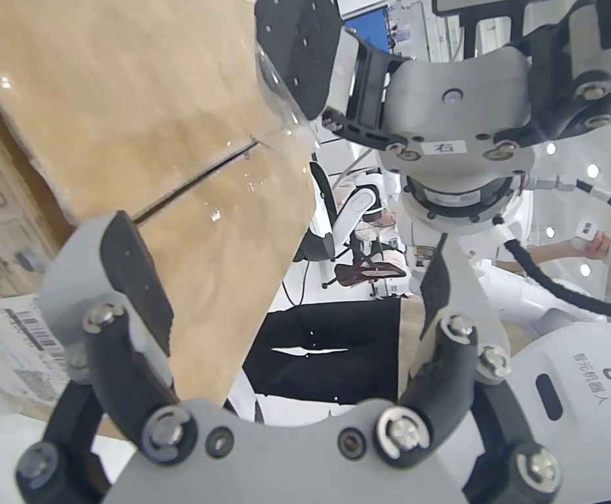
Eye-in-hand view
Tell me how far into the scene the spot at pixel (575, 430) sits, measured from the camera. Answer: 0.384 m
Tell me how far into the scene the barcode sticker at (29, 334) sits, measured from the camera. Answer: 0.141 m
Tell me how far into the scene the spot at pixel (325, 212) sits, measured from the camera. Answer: 2.223 m
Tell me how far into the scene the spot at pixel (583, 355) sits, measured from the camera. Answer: 0.441 m
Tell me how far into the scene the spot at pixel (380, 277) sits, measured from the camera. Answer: 3.064 m
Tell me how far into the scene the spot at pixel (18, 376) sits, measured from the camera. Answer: 0.172 m
